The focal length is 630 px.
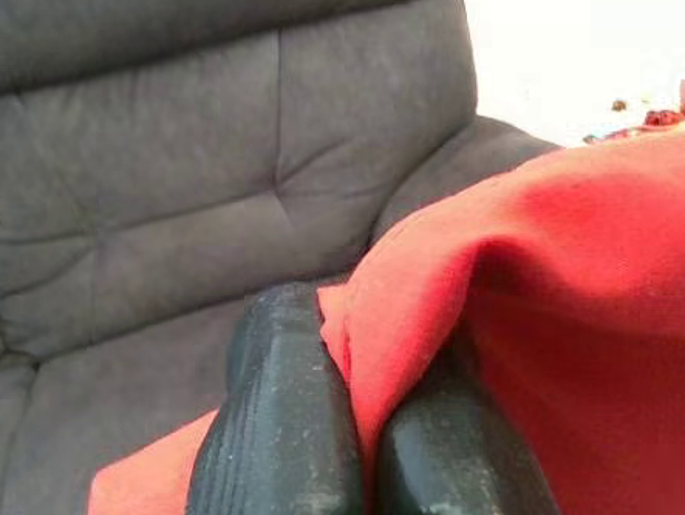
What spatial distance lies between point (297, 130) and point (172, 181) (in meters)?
0.17

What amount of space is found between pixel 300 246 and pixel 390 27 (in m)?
0.31

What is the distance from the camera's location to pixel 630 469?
0.295 feet

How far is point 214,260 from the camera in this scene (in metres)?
0.78

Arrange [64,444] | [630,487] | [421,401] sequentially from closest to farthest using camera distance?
[421,401]
[630,487]
[64,444]

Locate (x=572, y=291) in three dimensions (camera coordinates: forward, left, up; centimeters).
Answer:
(6.9, -2.5, -0.4)

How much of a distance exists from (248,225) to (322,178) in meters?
0.11

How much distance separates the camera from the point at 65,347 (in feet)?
2.49

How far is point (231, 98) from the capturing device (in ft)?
2.54

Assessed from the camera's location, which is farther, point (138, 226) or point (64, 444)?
point (138, 226)

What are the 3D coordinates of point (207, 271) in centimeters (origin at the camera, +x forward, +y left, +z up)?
(77.7, 17.1, -1.8)

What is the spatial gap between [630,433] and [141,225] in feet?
2.41

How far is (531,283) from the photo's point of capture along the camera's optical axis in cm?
7.0

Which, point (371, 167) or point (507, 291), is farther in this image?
point (371, 167)

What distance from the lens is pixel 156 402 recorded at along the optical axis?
61.9 centimetres

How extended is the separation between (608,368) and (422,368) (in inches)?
1.19

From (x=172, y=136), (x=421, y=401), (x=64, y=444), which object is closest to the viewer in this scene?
(x=421, y=401)

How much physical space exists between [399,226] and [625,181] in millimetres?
25

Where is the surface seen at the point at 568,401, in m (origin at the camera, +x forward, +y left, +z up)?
(0.083, -0.029, -0.019)

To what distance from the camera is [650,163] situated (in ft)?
0.24

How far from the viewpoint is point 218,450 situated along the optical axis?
57 mm

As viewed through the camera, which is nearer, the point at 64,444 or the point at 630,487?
the point at 630,487

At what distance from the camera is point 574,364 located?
0.261ft
